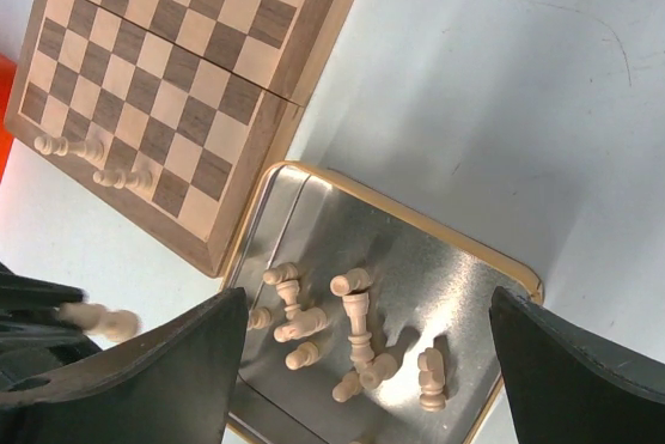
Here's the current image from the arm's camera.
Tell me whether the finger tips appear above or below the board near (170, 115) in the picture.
Below.
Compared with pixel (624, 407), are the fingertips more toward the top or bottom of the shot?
Top.
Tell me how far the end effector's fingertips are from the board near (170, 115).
11.2 in.
